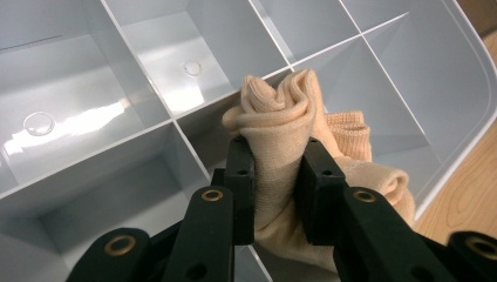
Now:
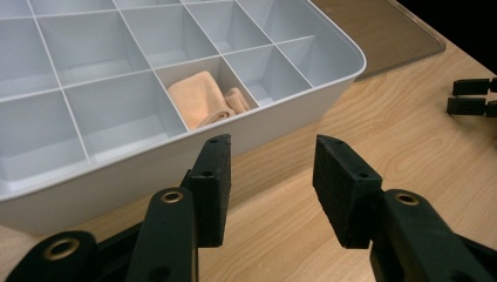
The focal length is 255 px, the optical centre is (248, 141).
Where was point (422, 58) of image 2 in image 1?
[486, 34]
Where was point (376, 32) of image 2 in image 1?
out of view
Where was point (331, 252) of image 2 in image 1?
out of view
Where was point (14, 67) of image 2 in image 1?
out of view
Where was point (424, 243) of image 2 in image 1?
on the gripper
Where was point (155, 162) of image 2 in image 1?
out of view
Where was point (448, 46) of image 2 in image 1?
out of view
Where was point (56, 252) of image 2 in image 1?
on the gripper
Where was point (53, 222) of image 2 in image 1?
out of view
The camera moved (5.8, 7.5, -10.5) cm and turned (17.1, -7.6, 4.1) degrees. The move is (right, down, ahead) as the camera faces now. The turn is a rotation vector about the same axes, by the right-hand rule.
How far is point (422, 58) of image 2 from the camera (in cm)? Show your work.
In image 1: (486, 34)
Lens distortion: small
With the camera's turn undone = (486, 34) rotated by (-17.1, 7.6, -4.1) degrees = (525, 89)
Parallax in x = 525 − 422 = 103 px
Pixels from centre = 525 − 248 = 277 px
Depth = (focal length × move right − pixels from centre × move ahead) ÷ parallax = (255 × 5.8 − 277 × (-10.5)) ÷ 103 = (1479 − (-2908.5)) ÷ 103 = 4387.5 ÷ 103 = 42.6 cm
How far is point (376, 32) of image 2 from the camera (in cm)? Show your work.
In image 1: out of view, so can't triangulate
Estimated depth ≈ 44.3 cm
